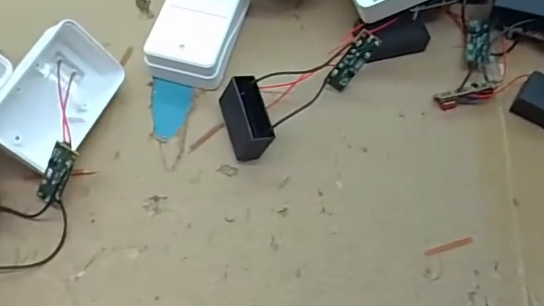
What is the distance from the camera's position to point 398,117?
361 millimetres

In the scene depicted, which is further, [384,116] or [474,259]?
[384,116]

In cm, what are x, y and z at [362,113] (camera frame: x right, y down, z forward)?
(6.3, -2.8, 35.8)

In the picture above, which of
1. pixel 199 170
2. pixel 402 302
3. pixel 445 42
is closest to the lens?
pixel 402 302

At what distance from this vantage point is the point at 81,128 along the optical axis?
33.3 cm

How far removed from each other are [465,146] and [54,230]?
0.275 metres

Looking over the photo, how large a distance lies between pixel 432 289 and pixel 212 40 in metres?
0.215

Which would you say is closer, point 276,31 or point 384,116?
point 384,116

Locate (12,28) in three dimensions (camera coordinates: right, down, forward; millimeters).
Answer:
(-199, -95, 383)

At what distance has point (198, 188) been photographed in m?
0.333

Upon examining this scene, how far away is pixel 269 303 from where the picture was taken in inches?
11.87

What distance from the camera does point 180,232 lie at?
31.9 centimetres

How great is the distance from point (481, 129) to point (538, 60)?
0.085 m

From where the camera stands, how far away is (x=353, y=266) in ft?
1.027

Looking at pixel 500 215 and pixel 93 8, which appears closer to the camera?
pixel 500 215

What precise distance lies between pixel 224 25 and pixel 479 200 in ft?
0.689

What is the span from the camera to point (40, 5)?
39.4cm

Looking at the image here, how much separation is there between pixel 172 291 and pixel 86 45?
0.169 meters

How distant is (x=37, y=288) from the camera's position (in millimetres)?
300

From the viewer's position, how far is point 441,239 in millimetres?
324

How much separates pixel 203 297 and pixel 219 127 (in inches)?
4.49

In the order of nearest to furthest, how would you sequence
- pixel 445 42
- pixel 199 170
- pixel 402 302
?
pixel 402 302 → pixel 199 170 → pixel 445 42

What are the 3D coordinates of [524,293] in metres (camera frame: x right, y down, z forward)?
(0.152, 0.085, 0.313)
